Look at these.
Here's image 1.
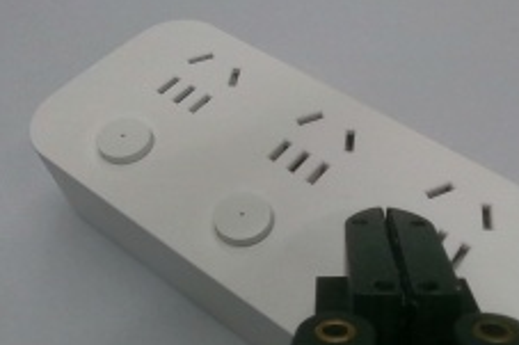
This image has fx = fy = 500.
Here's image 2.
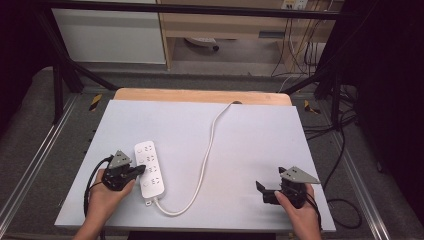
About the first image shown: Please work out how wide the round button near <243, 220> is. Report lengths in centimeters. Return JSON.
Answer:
{"result_cm": 1.4}
